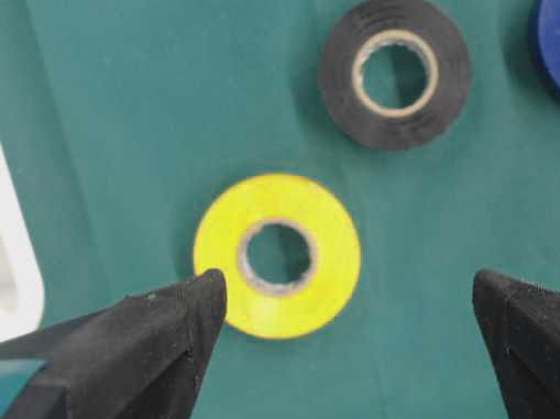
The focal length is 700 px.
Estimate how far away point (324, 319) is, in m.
0.32
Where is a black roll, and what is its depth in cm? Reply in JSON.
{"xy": [414, 24], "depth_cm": 30.4}
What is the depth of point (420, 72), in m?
0.32
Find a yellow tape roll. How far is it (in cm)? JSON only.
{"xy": [267, 310], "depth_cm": 31.8}
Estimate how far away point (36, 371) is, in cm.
9.8
